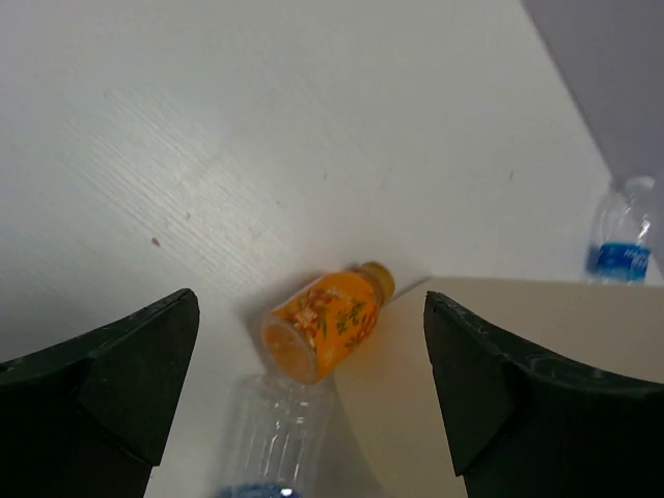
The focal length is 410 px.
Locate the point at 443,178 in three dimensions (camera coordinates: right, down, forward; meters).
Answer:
(0.128, -0.079, 0.435)

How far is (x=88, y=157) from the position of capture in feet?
0.895

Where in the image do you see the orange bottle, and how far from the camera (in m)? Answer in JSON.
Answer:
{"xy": [324, 324], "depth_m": 0.289}

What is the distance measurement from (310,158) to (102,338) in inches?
11.15

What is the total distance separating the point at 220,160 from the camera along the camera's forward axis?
1.039ft

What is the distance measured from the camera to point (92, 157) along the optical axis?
0.899 ft

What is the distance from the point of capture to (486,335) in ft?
0.325

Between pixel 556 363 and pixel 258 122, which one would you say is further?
pixel 258 122

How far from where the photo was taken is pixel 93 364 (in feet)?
0.272

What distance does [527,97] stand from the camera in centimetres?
50.1

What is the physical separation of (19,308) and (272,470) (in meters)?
0.233

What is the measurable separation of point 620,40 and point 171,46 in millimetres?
491

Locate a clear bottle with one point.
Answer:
[272,436]

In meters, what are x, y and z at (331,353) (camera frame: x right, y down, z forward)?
(0.005, 0.071, 0.288)

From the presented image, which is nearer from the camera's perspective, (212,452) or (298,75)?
(212,452)

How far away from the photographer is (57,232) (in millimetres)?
266

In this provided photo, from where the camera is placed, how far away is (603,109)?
0.536 metres

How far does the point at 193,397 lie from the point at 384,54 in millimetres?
351

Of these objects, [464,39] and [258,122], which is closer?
[258,122]
